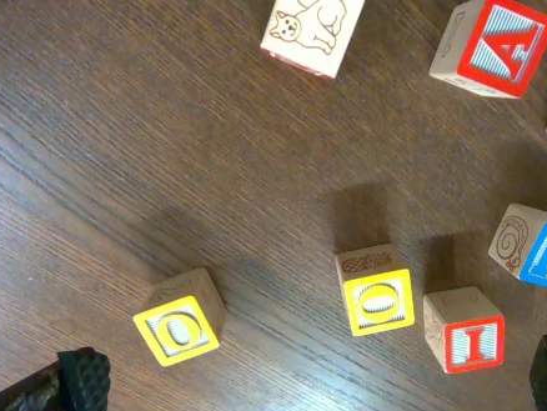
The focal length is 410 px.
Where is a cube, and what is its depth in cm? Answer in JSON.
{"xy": [506, 49], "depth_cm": 15.4}
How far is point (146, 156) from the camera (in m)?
0.190
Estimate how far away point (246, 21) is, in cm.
17.7
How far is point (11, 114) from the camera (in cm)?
18.0
